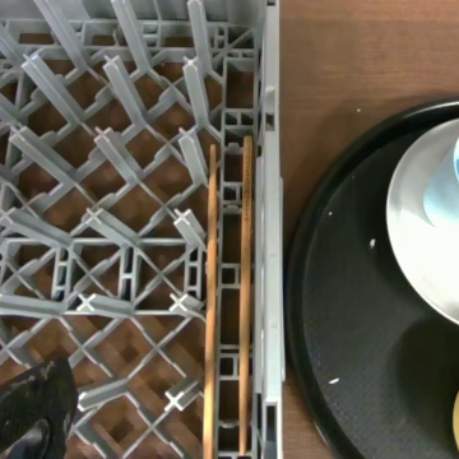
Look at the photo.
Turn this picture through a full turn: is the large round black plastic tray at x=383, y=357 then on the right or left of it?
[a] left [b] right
[b] right

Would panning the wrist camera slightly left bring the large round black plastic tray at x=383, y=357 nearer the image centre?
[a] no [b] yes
[a] no

